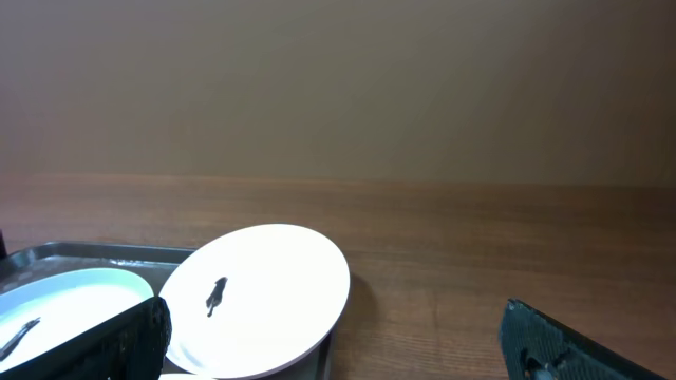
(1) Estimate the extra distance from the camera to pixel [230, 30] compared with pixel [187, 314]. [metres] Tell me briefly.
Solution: Close to 0.214 m.
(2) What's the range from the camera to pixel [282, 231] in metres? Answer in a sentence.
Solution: It's 0.396 m away.
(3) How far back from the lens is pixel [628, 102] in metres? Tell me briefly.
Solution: About 0.512 m.
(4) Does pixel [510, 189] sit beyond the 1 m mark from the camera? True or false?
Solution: false
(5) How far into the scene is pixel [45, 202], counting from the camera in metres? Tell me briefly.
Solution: 0.573 m, roughly.
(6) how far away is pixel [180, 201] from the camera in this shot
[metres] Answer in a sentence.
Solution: It's 0.566 m away.
